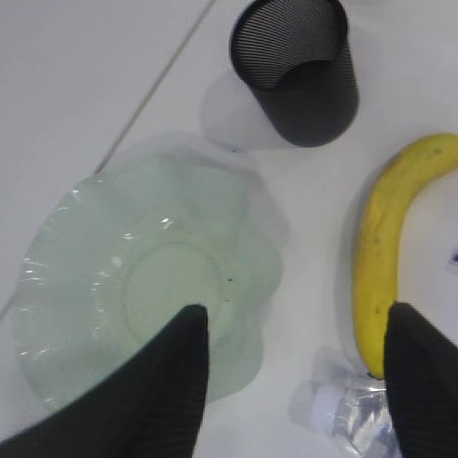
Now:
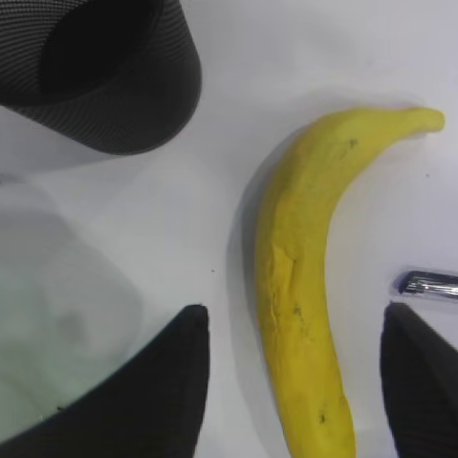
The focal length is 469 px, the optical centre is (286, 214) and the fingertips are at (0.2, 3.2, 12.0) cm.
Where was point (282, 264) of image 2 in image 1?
[374, 213]
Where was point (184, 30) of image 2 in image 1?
[350, 69]
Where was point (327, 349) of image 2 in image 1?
[391, 270]
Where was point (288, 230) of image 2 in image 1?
[383, 194]
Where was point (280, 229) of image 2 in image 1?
[378, 192]
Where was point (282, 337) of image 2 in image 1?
[364, 255]
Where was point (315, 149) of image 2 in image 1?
[411, 152]
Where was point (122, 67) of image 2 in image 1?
[315, 79]
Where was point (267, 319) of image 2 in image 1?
[358, 245]
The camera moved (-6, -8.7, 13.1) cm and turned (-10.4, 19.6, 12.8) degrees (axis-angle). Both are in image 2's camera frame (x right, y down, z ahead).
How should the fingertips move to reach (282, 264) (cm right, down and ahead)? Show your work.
In image 1: (374, 213)
Lens distortion: small
With the camera's turn undone = (374, 213) rotated by (10.4, -19.6, -12.8) degrees = (201, 125)
Parallax in y = 125 - 264 = -139 px
Pixels from centre = 125 - 214 = -89 px
Depth = (focal length · move down - pixels from centre · move ahead) / parallax = (469 · (-8.7) - (-89) · 13.1) / (-139) = (-4080.3 - (-1165.9)) / (-139) = -2914.4 / (-139) = 21.0 cm
Right of the camera = (x - centre x) · depth / focal length = (282 - 286) · 21.0 / 469 = -0.2 cm
Down from the camera = (y - centre y) · depth / focal length = (264 - 214) · 21.0 / 469 = 2.2 cm
From the fingertips = (right, down, depth) - fingertips = (-0.2, 2.2, 21.0) - (0.2, 3.2, 12.0) = (-0.4, -1.0, 9.0) cm
Between the fingers? no
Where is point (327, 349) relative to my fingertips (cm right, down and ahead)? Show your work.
In image 1: (391, 270)
Lens distortion: small
With the camera's turn undone = (391, 270) rotated by (10.4, -19.6, -12.8) degrees = (229, 178)
Parallax in y = 178 - 349 = -171 px
Pixels from centre = 178 - 214 = -36 px
Depth = (focal length · move down - pixels from centre · move ahead) / parallax = (469 · (-8.7) - (-36) · 13.1) / (-171) = (-4080.3 - (-471.6)) / (-171) = -3608.7 / (-171) = 21.1 cm
Right of the camera = (x - centre x) · depth / focal length = (327 - 286) · 21.1 / 469 = 1.8 cm
Down from the camera = (y - centre y) · depth / focal length = (349 - 214) · 21.1 / 469 = 6.1 cm
From the fingertips = (right, down, depth) - fingertips = (1.8, 6.1, 21.1) - (0.2, 3.2, 12.0) = (1.6, 2.9, 9.1) cm
Between the fingers? no
